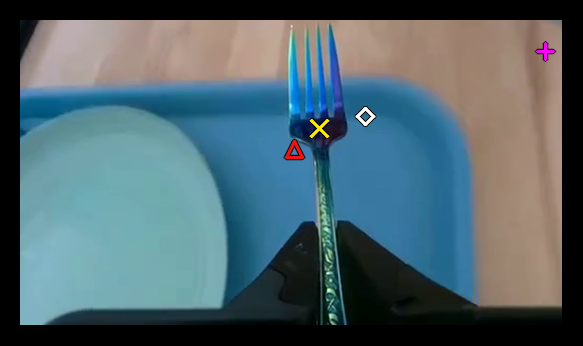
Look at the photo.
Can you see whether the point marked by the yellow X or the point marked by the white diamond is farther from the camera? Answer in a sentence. Of the point marked by the yellow X and the point marked by the white diamond, the more remote from the camera is the point marked by the white diamond.
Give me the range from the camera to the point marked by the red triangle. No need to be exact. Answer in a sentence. The picture puts the point marked by the red triangle at a depth of 26cm.
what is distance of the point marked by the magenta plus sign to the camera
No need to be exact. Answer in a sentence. The point marked by the magenta plus sign sits 24cm from the camera.
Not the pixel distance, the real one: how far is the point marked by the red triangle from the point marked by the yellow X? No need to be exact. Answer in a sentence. distance from the point marked by the red triangle to the point marked by the yellow X is roughly 14cm
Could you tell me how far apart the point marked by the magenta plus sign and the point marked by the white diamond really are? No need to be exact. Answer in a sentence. A string stretched from the point marked by the magenta plus sign to the point marked by the white diamond would measure 14cm.
